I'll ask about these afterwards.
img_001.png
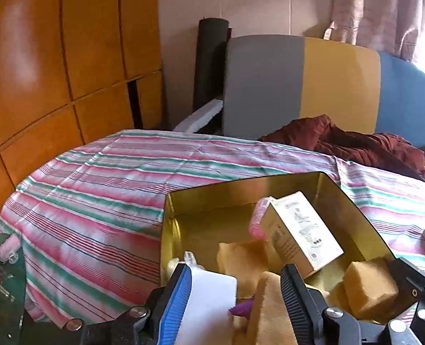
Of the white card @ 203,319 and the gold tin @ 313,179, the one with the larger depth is the gold tin.
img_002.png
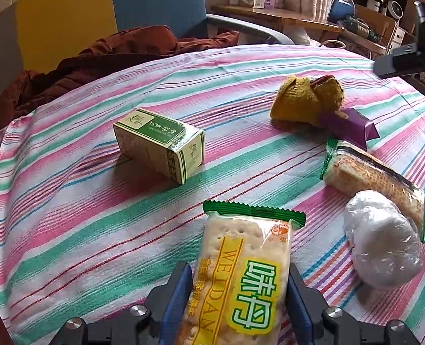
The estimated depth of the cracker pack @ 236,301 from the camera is eighty-five millimetres.
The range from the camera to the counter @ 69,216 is one hundred forty-two millimetres.
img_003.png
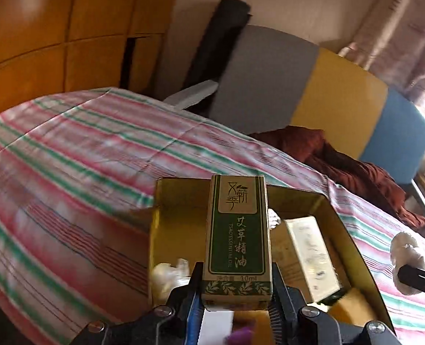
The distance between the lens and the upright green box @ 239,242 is one hundred three millimetres.
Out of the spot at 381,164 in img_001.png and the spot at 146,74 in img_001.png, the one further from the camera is the spot at 146,74 in img_001.png.
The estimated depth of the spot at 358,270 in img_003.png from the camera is two hundred forty-five millimetres.
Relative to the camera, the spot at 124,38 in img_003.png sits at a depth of nine hundred two millimetres.
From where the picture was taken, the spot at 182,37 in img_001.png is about one thousand two hundred fifty-two millimetres away.
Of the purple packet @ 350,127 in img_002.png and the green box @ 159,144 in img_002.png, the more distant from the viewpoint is the purple packet.
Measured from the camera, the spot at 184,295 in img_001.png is one hundred one millimetres away.
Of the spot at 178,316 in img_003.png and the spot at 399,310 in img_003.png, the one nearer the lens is the spot at 178,316 in img_003.png.
